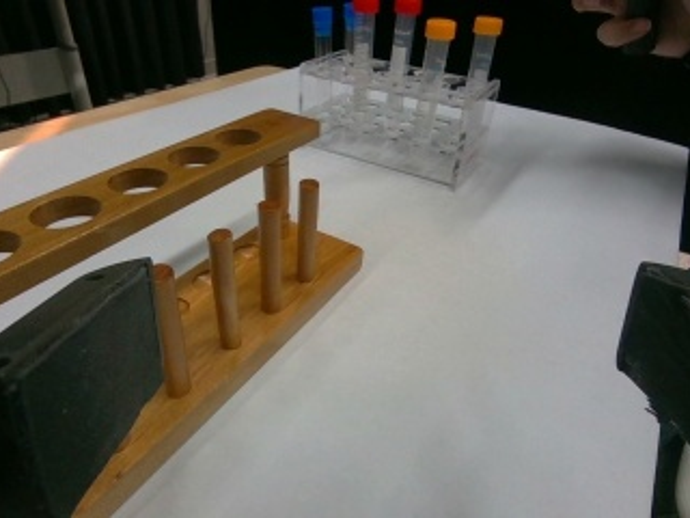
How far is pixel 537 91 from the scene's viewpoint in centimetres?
95.9

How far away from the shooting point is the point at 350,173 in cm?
39.8

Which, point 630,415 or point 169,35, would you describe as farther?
point 169,35

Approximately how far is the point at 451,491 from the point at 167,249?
0.21m

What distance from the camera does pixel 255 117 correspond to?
0.820 ft

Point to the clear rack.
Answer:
(406, 106)

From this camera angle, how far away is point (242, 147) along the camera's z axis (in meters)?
0.22

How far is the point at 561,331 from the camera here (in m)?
0.25

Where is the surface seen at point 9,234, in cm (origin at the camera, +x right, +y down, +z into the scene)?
(-10.7, -0.8, 14.9)

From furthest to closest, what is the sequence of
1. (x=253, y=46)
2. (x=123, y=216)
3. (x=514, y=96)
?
(x=253, y=46) → (x=514, y=96) → (x=123, y=216)

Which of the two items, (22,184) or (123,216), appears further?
(22,184)

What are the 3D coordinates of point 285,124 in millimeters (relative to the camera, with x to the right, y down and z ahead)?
(-31, -70, 245)

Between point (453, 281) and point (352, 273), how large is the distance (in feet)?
0.20

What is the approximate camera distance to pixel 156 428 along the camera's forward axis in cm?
17.3

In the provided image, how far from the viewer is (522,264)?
30.4 cm

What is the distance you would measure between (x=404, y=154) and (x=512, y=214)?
10.4 centimetres

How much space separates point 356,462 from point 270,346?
0.07 m

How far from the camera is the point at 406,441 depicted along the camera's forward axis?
193 mm
